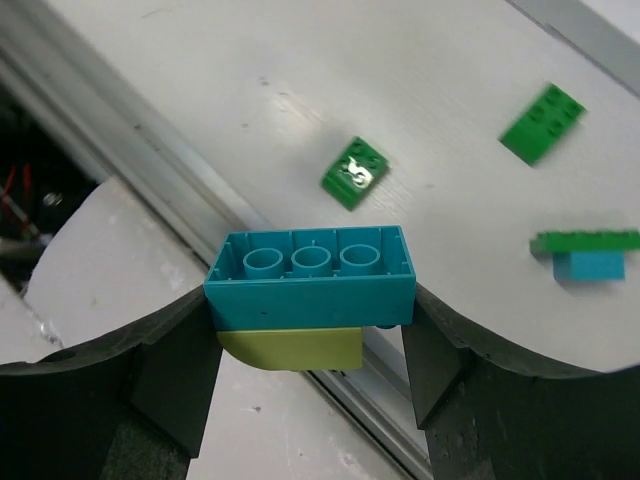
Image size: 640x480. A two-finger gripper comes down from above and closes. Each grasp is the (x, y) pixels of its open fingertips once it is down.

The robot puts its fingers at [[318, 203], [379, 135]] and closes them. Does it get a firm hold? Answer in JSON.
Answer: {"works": true}

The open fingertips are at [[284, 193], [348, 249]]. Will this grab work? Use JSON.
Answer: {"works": false, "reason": "misses"}

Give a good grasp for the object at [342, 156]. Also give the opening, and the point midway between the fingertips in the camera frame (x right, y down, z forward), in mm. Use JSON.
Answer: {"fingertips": [[328, 154], [381, 197]], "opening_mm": 55, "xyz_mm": [20, -49, 309]}

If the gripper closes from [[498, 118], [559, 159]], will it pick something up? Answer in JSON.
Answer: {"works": true}

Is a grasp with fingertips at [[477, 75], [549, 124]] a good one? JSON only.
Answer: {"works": false, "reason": "finger_hits_object"}

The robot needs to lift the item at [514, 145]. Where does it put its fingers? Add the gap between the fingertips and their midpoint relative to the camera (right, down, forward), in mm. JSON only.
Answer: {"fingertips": [[510, 104], [567, 151]], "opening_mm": 53, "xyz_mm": [154, -81, 287]}

